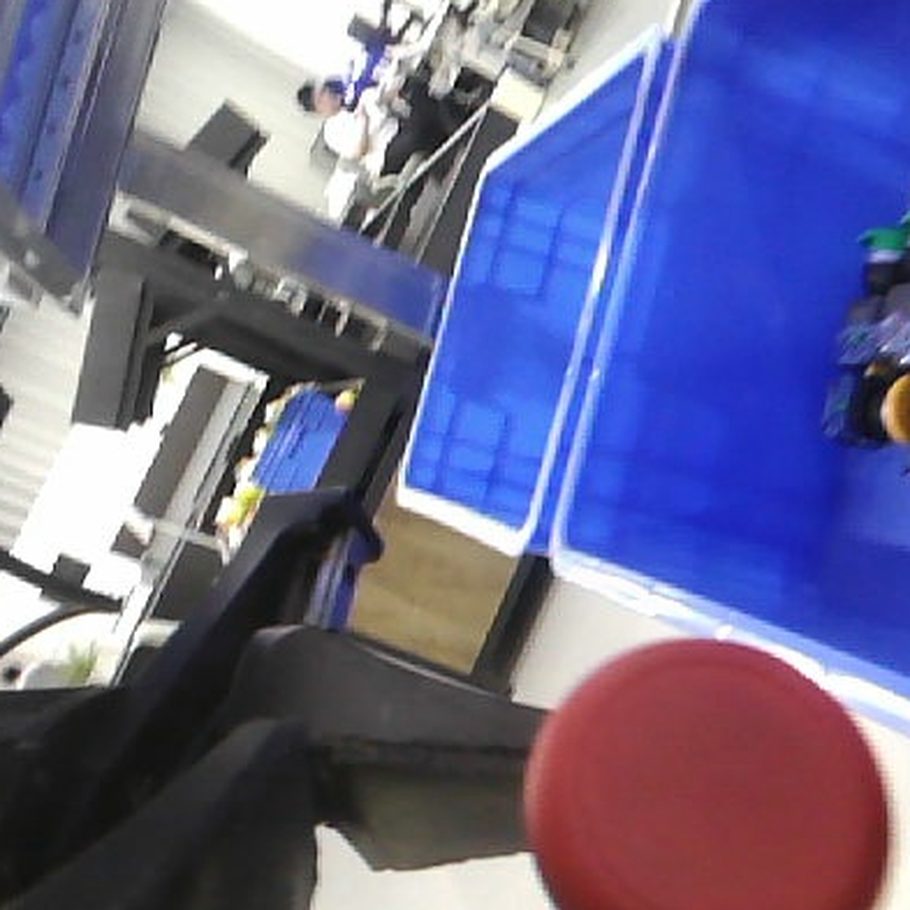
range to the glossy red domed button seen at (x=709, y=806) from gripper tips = 9 millimeters
